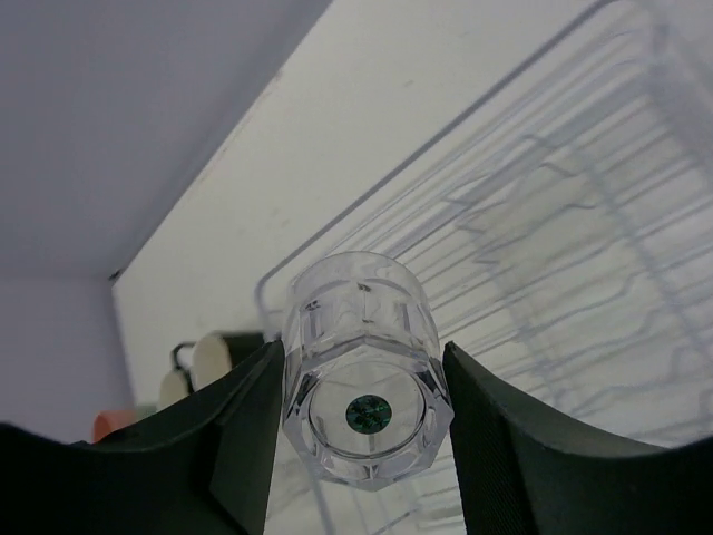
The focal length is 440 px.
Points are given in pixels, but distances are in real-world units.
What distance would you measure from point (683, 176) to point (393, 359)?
1.057 ft

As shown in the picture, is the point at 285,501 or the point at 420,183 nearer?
the point at 420,183

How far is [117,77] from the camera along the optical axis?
60.2 cm

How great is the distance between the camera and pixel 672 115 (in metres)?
0.327

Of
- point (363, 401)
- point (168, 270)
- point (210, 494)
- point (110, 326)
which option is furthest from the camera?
point (110, 326)

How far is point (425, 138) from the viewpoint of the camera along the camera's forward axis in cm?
47.3

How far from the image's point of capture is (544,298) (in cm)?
38.9

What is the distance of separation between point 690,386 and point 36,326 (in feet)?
3.379

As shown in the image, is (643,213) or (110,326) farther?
(110,326)

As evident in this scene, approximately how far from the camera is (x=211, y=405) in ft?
0.275

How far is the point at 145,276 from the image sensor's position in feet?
3.026

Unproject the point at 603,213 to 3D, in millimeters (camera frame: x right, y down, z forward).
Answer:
(196, -50, 358)

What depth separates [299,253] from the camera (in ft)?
1.983

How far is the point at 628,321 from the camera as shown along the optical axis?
345mm

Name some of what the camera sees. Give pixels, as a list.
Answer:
- clear faceted glass (367, 385)

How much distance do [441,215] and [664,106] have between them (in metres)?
0.207

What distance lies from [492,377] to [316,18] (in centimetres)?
62.8

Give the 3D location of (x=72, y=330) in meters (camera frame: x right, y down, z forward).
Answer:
(-0.600, 0.115, 0.889)
